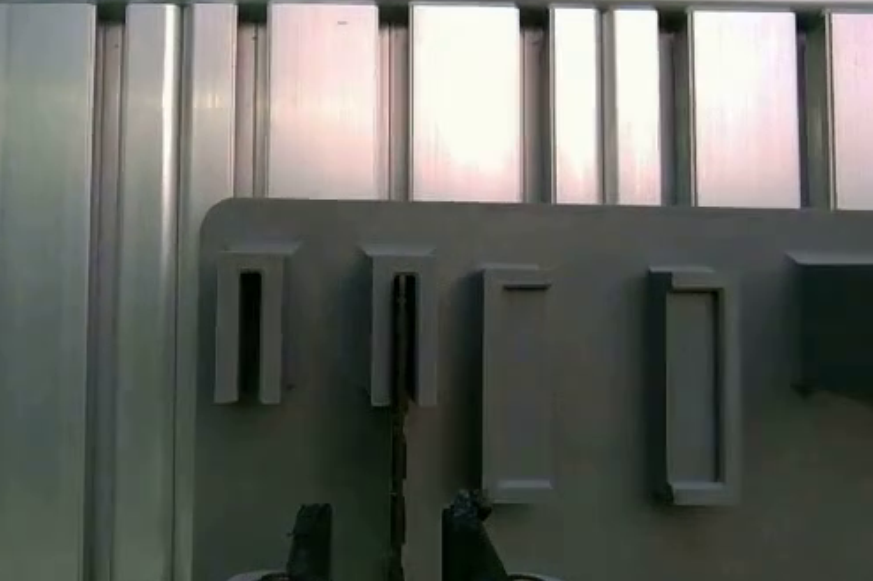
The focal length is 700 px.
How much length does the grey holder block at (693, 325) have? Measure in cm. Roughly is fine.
Somewhere around 6 cm.
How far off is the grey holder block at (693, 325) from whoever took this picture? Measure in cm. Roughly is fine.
I'd estimate 18 cm.
